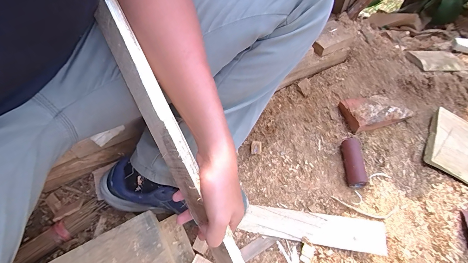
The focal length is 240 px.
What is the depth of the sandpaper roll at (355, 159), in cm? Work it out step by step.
Edge pixels: (347, 138), (358, 187)
Real size ≈ 11.3 cm
Size in pixels = √((358 − 347)² + (187 − 138)²) = 50 px
Distance = focal length × real size ÷ size in pixels = 240 × 11.3 ÷ 50 = 54.2 cm
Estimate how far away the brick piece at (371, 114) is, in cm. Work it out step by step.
Edge pixels: (347, 123), (411, 110)
Real size ≈ 16.7 cm
Size in pixels = √((411 − 347)² + (123 − 110)²) = 65 px
Distance = focal length × real size ÷ size in pixels = 240 × 16.7 ÷ 65 = 61.7 cm
